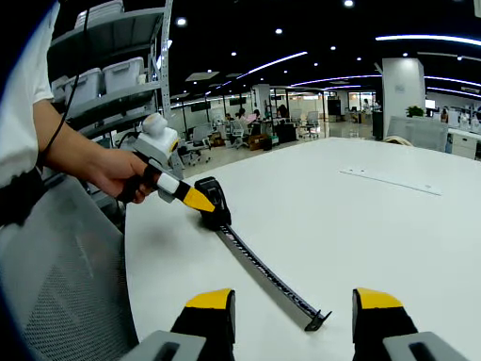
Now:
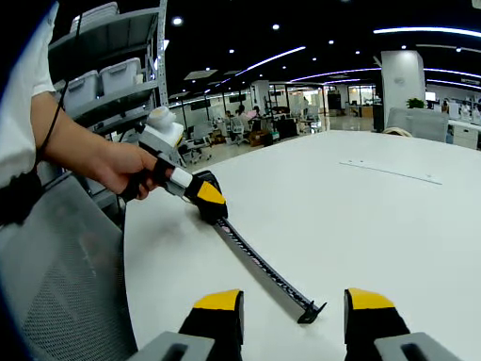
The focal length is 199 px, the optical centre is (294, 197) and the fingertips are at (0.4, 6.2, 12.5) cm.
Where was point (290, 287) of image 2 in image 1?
[296, 296]
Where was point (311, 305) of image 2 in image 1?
[317, 314]
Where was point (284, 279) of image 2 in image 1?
[290, 288]
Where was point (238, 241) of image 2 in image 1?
[242, 249]
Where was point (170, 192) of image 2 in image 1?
[161, 198]
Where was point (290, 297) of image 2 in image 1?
[296, 305]
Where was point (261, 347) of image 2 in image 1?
[267, 354]
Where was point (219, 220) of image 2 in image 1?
[223, 226]
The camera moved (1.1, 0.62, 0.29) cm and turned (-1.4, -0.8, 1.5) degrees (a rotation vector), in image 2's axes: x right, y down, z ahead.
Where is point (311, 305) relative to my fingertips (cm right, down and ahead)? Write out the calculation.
Match in image 1: (317, 314)
Lens distortion: too large to triangulate
Estimated depth ≈ 14.9 cm
Right of the camera ≈ 1.4 cm
Down from the camera ≈ 9.0 cm
Offset = (right, down, depth) − fingertips = (1.4, 9.0, 14.9) − (0.4, 6.2, 12.5) = (1.0, 2.8, 2.4) cm
Between the fingers? no
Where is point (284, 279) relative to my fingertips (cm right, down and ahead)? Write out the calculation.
Match in image 1: (290, 288)
Lens distortion: small
Without the rotation = (290, 288) rotated by (1.4, 0.8, -1.5) degrees = (295, 282)
Parallax in x = 295 − 284 = 11 px
Pixels from centre = 295 − 294 = 1 px
Depth = (focal length × move right − pixels from centre × move ahead) ÷ parallax = (199 × 1.1 − 1 × 0.29) ÷ 11 = (218.9 − 0.29) ÷ 11 = 218.61 ÷ 11 = 19.9 cm
Right of the camera ≈ -1.0 cm
Down from the camera ≈ 8.7 cm
Offset = (right, down, depth) − fingertips = (-1.0, 8.7, 19.9) − (0.4, 6.2, 12.5) = (-1.4, 2.5, 7.4) cm
Between the fingers? no
